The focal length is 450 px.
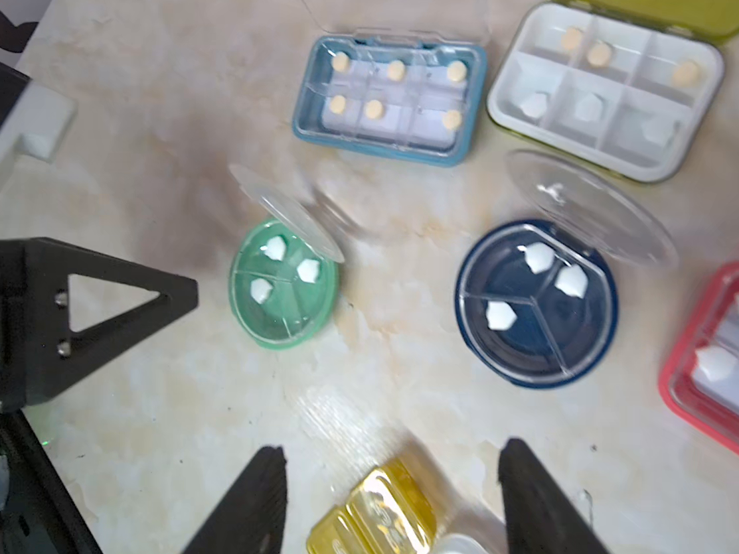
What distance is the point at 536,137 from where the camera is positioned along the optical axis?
0.222 metres

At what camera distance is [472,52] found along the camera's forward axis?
233 mm

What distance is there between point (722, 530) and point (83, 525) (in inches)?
15.01

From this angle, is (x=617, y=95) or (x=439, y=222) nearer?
(x=617, y=95)

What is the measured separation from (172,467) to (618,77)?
0.343 m

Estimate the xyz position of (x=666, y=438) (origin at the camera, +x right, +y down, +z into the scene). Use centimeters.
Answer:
(13.3, 6.6, 20.2)

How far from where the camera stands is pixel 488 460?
233 mm

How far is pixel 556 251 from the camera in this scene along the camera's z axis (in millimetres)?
213

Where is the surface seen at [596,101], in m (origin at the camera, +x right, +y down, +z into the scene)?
(0.113, -0.081, 0.208)

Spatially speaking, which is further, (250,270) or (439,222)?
(250,270)

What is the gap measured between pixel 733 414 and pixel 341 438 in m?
0.189

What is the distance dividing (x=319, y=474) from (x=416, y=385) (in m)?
0.075

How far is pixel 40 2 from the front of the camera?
45.4 cm

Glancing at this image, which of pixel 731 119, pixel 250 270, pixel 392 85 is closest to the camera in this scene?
pixel 731 119

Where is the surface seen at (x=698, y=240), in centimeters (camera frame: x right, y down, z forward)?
(15.5, -1.6, 20.0)

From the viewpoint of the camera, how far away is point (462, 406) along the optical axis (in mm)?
240

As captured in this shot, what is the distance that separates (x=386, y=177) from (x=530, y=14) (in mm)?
117

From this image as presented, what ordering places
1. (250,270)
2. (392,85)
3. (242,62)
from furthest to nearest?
(242,62) > (250,270) > (392,85)

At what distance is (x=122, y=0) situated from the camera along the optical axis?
389 millimetres

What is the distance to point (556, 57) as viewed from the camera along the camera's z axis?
225 mm

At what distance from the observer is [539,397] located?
225 millimetres

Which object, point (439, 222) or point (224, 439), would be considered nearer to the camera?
point (439, 222)

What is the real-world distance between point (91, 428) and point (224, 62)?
268 mm
